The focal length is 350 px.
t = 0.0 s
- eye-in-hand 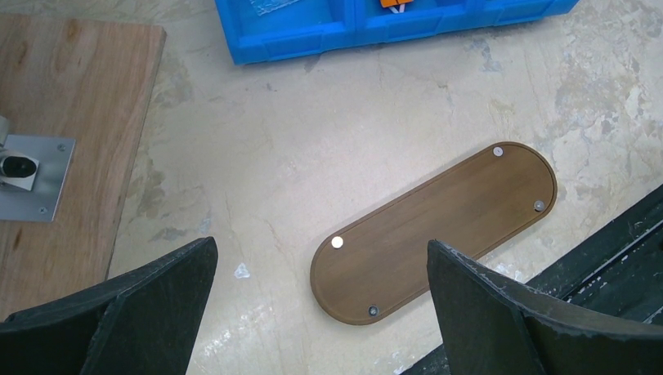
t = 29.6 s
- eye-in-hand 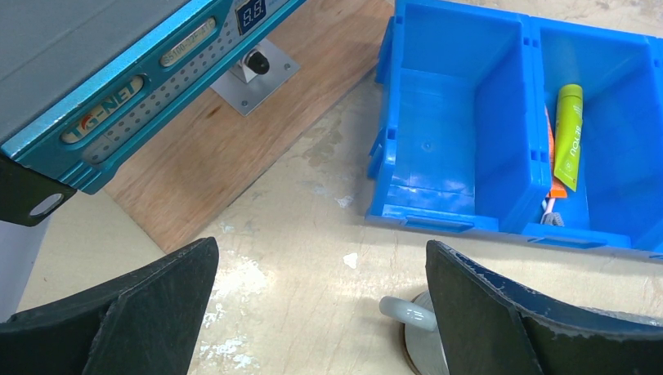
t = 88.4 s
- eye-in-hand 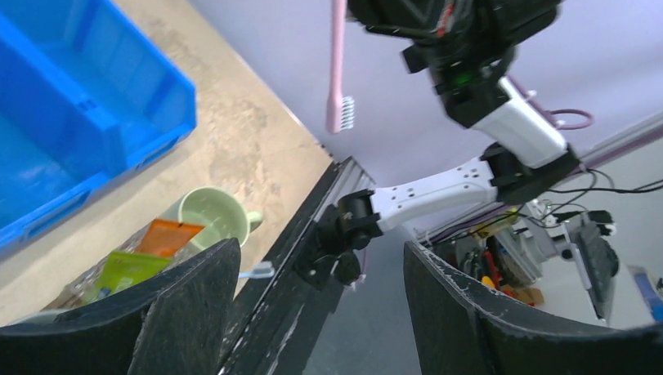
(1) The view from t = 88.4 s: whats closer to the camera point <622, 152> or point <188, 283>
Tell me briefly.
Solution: That would be point <188, 283>.
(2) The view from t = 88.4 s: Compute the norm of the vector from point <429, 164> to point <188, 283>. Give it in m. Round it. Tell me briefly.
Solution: I'd say 0.81 meters.
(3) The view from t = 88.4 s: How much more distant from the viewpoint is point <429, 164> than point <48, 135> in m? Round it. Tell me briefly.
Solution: Point <429, 164> is farther by 0.43 meters.
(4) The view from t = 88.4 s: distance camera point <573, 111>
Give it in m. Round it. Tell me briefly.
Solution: Estimated at 0.68 meters.
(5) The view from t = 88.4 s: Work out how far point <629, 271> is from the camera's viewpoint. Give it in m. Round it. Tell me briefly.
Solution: Estimated at 2.45 meters.
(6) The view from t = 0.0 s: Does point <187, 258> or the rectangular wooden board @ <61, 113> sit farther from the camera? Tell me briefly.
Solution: The rectangular wooden board @ <61, 113>, I'd say.
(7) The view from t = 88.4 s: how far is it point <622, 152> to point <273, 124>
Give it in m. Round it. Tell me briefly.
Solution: approx 0.70 meters
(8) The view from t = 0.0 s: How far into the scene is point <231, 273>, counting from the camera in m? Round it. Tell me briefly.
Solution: I'd estimate 0.39 meters.
